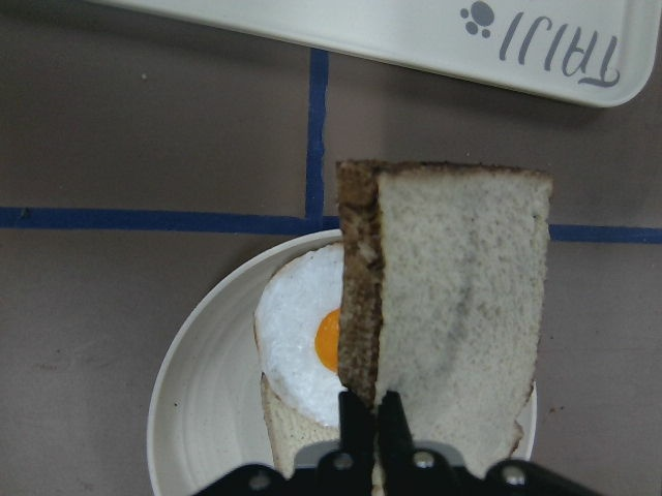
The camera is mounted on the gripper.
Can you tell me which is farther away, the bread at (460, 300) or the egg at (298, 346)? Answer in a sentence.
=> For the bread at (460, 300) versus the egg at (298, 346), the deeper object is the egg.
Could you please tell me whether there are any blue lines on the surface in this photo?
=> Yes, there are.
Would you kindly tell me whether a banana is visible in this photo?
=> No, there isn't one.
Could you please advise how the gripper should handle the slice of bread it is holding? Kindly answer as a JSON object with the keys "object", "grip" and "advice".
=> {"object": "slice of bread", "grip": "gentle", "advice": "Hold it lightly so it is not crushed or torn, and lower it slowly."}
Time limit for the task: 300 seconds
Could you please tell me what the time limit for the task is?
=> 300 seconds
